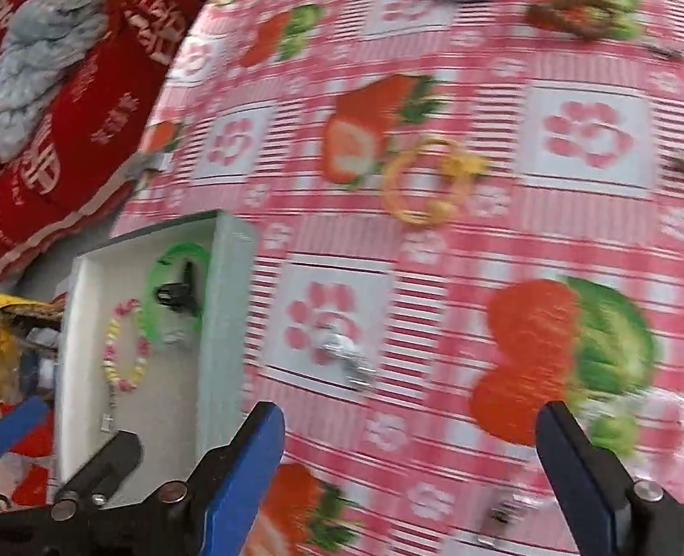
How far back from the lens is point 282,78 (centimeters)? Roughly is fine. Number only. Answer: 31
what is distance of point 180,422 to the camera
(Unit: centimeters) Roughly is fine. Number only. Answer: 25
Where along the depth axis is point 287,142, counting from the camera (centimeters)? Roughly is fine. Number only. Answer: 28
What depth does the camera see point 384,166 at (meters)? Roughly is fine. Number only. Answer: 0.23
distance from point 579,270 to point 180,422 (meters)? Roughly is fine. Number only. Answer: 0.26
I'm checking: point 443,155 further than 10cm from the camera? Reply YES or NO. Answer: YES
